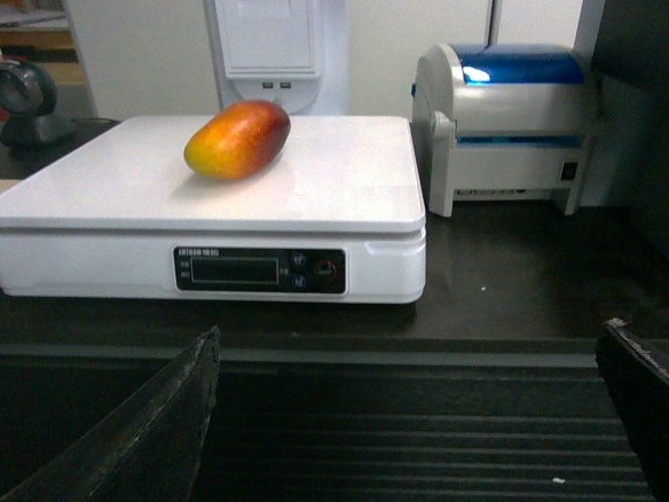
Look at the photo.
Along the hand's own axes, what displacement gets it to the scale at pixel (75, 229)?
Left 0.232m, then down 0.101m, then forward 0.234m.
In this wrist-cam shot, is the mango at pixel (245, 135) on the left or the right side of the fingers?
Left.
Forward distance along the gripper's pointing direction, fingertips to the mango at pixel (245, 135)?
0.297m.
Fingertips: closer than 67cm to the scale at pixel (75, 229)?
Yes.
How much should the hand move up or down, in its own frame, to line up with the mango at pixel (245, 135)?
Down 0.047m.
